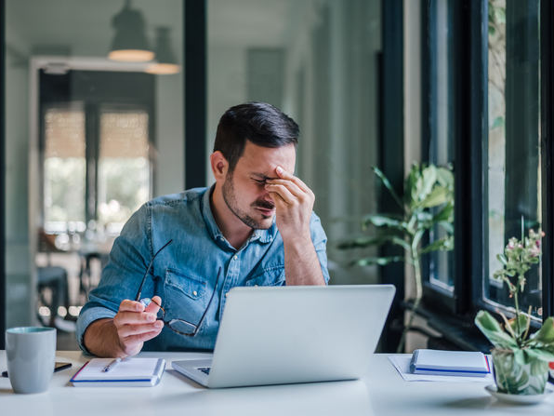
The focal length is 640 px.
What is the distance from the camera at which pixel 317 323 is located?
1.23 m

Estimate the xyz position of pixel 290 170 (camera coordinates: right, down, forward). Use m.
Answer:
(0.04, -0.11, 1.95)

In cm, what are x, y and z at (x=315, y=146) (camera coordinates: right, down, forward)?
(21, -33, 340)

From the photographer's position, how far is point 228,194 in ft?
6.37

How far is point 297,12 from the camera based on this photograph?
134 inches

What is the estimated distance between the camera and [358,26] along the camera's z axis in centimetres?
343

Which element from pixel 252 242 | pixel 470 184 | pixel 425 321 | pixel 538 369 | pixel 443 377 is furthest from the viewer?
pixel 425 321

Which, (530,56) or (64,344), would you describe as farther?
(64,344)

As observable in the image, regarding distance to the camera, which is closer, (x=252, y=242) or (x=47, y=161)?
(x=252, y=242)

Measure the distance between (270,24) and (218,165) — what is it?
1.60m

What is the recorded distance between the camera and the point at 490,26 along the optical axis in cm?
251

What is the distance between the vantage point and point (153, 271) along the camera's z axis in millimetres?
1867

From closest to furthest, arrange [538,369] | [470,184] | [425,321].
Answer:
[538,369], [470,184], [425,321]

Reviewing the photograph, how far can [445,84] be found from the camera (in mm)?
3058

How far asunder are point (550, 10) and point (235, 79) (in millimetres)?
1828

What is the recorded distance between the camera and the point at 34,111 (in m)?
3.29

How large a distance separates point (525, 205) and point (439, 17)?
1364mm

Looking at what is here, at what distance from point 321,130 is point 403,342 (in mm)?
1181

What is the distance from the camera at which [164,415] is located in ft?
3.65

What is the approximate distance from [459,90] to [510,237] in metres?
0.69

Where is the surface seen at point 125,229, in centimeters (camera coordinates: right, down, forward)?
(-45, 6, 189)

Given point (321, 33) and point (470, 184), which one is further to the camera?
point (321, 33)

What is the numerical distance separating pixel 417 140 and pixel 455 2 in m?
0.79
